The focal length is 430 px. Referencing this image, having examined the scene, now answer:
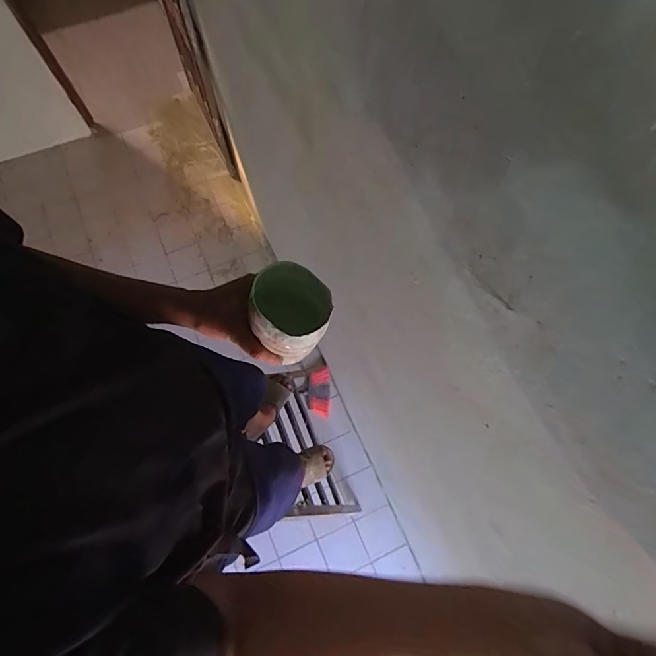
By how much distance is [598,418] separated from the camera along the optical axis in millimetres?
444

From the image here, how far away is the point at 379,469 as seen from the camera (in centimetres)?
232.9

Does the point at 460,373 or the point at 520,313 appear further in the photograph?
the point at 460,373

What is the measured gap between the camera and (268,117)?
4.415 feet

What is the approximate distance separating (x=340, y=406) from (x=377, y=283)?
1.544 m

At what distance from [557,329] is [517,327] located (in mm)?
80

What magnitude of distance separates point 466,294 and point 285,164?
3.283 ft

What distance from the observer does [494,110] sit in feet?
1.326

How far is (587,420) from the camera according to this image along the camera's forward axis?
1.519 ft

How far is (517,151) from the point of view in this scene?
0.398 metres

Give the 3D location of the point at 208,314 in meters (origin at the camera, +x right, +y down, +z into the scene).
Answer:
(-0.144, -0.016, 0.513)

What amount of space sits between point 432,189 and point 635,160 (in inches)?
12.19

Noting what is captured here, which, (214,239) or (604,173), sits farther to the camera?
(214,239)

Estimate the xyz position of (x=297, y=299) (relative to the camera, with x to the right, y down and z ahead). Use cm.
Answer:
(-3.6, -3.4, 49.9)

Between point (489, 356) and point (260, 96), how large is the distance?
3.699 ft

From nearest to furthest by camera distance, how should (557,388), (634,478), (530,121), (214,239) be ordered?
(530,121) < (634,478) < (557,388) < (214,239)

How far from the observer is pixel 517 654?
0.330m

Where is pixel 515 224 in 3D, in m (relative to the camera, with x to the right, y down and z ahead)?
(0.193, -0.107, 0.438)

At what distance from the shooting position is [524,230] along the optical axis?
1.406ft

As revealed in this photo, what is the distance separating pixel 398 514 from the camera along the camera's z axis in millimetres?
2216

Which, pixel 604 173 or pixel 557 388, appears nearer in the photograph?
pixel 604 173

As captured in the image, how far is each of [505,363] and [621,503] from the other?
0.658 ft

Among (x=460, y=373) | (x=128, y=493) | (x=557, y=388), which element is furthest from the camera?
(x=460, y=373)
